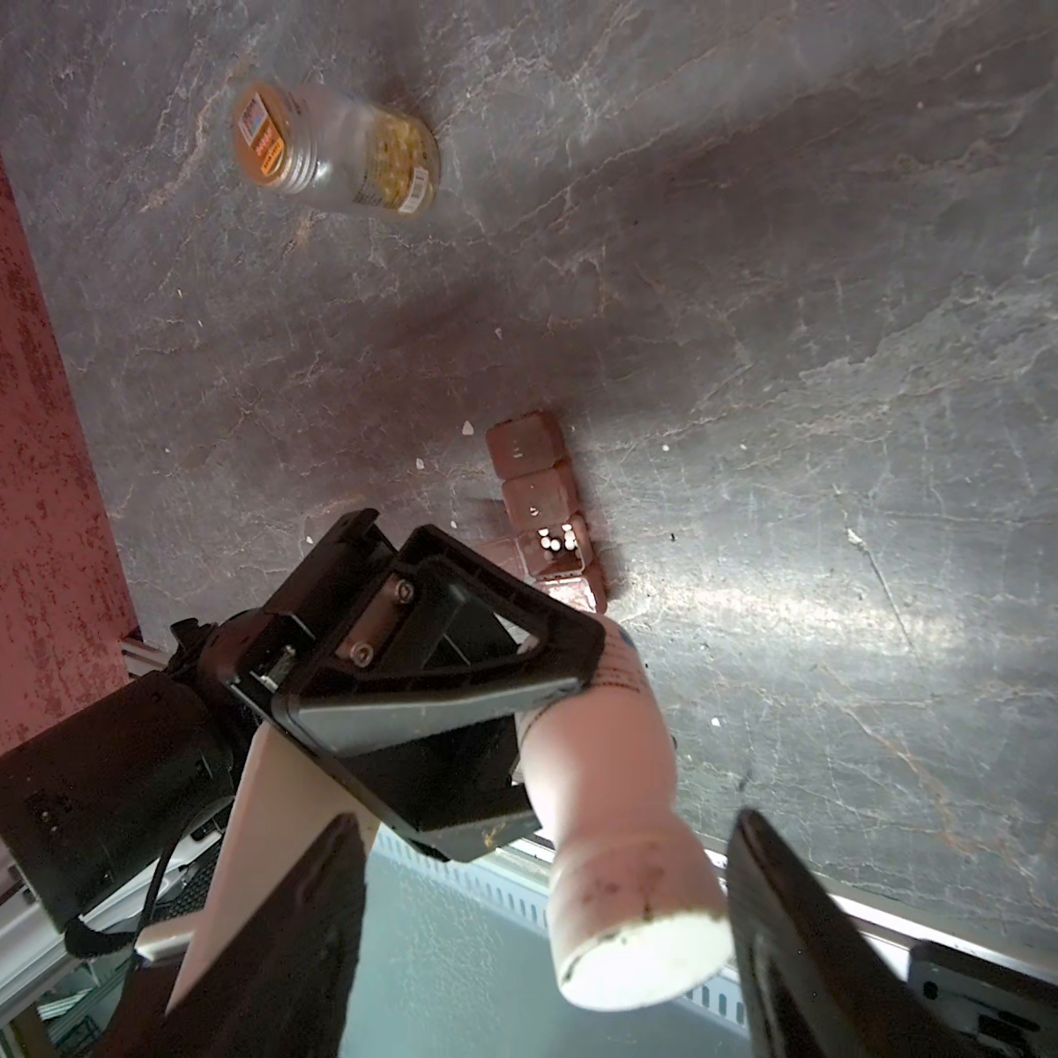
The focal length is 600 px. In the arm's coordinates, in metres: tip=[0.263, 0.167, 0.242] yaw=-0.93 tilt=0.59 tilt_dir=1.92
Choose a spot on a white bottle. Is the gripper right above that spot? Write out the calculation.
White bottle: pixel (638, 916)
Spot straight below the gripper: (611, 745)
Gap right in the image ≈ 0.016 m
Gap up in the image ≈ -0.008 m
Image right, in the arm's axes = (cos(yaw), sin(yaw)) = (cos(-0.93), sin(-0.93)) = (0.598, -0.802)
Image up, in the arm's axes = (-sin(yaw), cos(yaw)) = (0.802, 0.598)
Move = gap right × image right + gap up × image up = 0.016 × (0.598, -0.802) + (-0.008) × (0.802, 0.598) = (0.003, -0.018) m
Goal = tip + move = (0.263, 0.167) + (0.003, -0.018) = (0.266, 0.149) m
Length of the move = √(0.003² + (-0.018)²) = 0.018 m
Lined up (within 0.02 m)? 0.018 < 0.02, so yes
